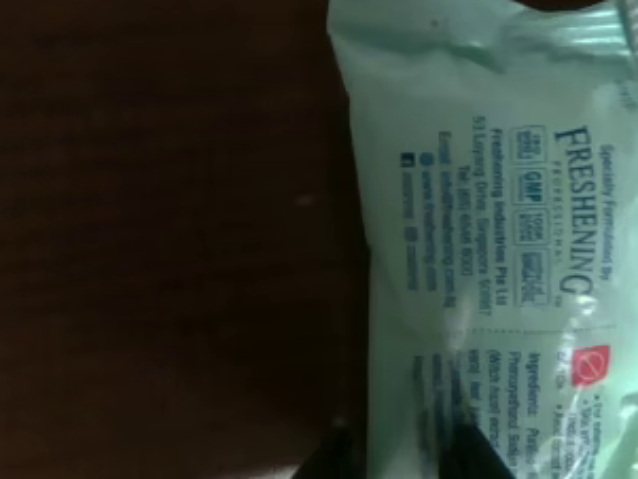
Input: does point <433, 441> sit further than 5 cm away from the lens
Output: yes
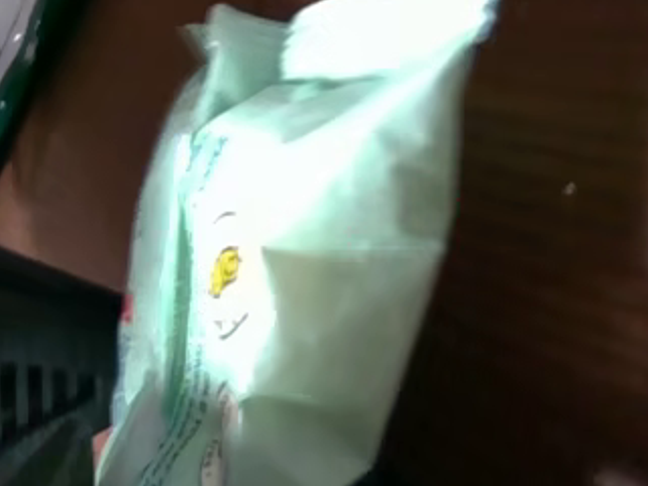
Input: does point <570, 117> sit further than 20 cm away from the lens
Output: no
